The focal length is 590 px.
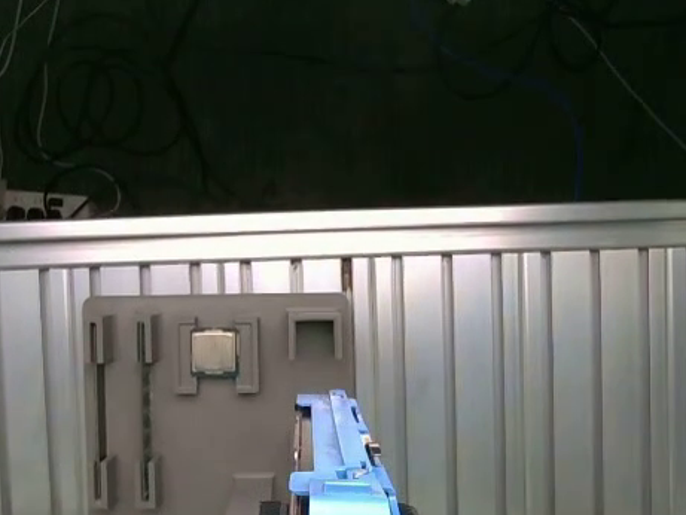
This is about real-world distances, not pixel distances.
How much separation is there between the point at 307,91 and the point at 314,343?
0.955 meters

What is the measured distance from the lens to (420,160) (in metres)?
1.324

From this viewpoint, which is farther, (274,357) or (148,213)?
(148,213)

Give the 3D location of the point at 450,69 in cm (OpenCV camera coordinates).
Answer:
(23.3, -41.0, 134.1)

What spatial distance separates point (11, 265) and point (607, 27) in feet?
4.454

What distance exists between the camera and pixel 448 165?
1330mm

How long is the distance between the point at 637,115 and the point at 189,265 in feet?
4.085

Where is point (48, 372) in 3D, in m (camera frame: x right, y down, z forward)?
(-0.232, 0.090, 0.444)

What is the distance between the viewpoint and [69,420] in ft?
1.456

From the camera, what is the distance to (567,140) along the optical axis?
1.360 metres

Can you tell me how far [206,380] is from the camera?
0.442m

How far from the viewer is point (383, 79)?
1.325 m

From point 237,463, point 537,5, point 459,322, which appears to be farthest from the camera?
point 537,5

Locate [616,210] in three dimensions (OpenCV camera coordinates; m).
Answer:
(0.216, -0.036, 0.482)

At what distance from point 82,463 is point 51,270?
15.5 centimetres

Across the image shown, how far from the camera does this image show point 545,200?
4.432 ft

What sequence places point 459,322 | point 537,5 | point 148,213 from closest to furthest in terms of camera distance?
point 459,322
point 148,213
point 537,5

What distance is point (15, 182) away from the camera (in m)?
1.235

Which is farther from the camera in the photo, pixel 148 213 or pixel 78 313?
pixel 148 213

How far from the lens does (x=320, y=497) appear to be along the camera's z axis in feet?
0.405

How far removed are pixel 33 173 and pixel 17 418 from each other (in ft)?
3.111

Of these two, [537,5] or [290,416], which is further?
[537,5]

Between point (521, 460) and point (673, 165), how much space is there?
1.150 m
